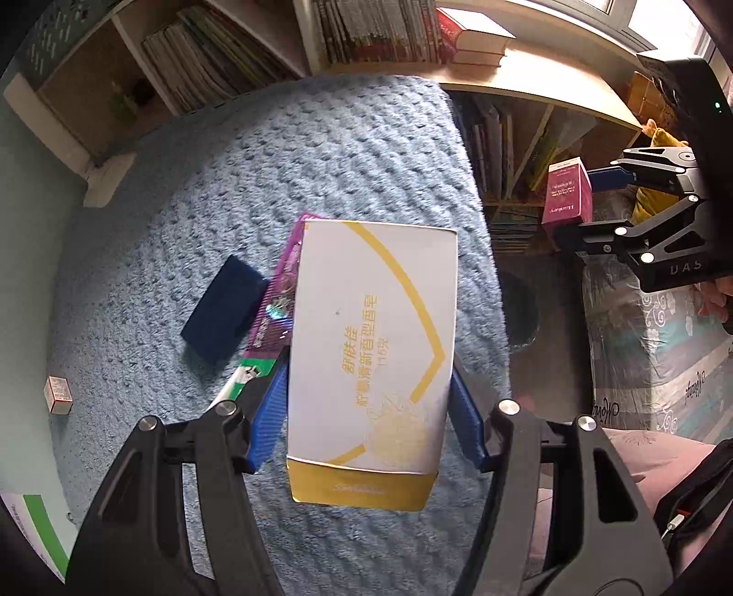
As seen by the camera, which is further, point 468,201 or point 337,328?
point 468,201

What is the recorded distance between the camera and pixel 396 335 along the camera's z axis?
10.6cm

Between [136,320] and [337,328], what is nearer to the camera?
[337,328]

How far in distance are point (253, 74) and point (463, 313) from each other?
1.524 feet

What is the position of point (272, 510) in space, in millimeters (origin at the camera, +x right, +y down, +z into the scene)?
(-83, 194, 181)

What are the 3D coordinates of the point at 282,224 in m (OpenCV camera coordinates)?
(-0.083, -0.064, 0.264)

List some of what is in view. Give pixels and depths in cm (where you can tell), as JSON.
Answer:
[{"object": "patterned bed cover", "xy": [664, 358]}, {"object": "dark blue case", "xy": [224, 310], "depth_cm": 21.6}, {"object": "small box", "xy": [59, 394]}, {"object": "blue blanket", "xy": [320, 174], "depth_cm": 27.9}]

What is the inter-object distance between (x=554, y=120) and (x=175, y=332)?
29.57 inches

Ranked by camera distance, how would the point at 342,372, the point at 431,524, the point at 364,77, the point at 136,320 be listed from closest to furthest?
the point at 342,372 → the point at 431,524 → the point at 136,320 → the point at 364,77

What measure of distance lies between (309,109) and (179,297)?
0.929 ft

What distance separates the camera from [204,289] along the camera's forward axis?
250 millimetres

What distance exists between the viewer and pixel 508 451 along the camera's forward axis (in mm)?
60

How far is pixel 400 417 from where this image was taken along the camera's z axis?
10.1cm

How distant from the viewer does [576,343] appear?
931 mm

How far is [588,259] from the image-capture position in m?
0.78

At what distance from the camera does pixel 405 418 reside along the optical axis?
0.332 ft

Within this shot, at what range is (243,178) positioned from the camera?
11.28 inches

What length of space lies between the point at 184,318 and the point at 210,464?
236 mm
